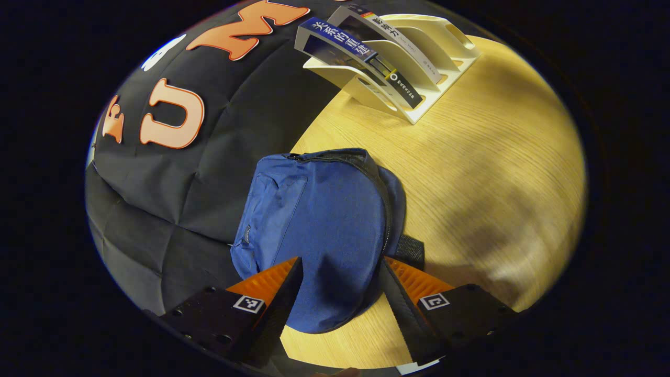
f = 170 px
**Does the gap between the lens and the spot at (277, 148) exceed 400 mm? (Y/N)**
Y

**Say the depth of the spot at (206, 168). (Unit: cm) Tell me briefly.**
Along the camera's viewing axis, the spot at (206, 168) is 55.6 cm out.

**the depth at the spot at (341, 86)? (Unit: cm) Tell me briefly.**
In this image, the depth of the spot at (341, 86) is roughly 31.9 cm.

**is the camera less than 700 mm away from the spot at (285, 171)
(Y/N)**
Y

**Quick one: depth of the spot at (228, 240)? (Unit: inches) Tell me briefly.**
The camera is separated from the spot at (228, 240) by 26.6 in.

